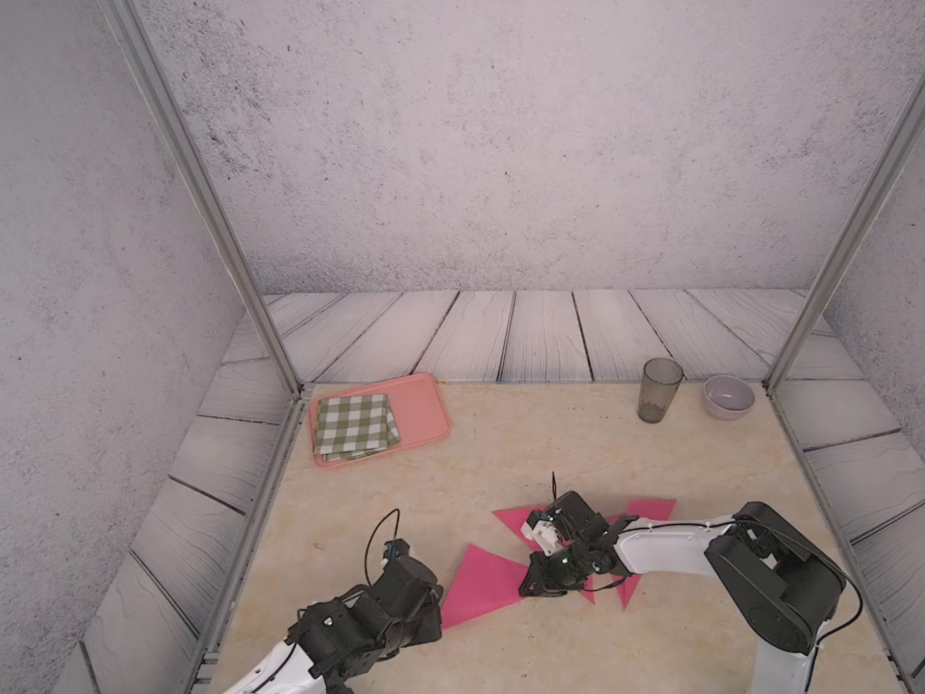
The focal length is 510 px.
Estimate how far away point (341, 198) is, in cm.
93.6
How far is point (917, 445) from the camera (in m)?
0.845
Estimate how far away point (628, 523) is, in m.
0.712
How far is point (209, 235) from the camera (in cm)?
94.5
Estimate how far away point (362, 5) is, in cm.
72.4
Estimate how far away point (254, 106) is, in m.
0.818
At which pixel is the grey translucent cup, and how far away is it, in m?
(660, 381), 1.070 m
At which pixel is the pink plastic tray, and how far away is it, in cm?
(420, 402), 120.6 cm
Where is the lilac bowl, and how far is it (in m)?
(725, 396), 1.165 m
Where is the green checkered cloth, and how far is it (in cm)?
(346, 429), 113.9 cm
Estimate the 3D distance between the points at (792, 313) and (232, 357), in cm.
119.2
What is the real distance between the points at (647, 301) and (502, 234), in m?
0.353
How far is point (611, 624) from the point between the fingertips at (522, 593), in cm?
16.1
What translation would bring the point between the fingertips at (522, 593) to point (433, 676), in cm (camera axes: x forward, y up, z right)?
-8.5, -10.5, -14.7
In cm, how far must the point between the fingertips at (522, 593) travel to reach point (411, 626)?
27.5
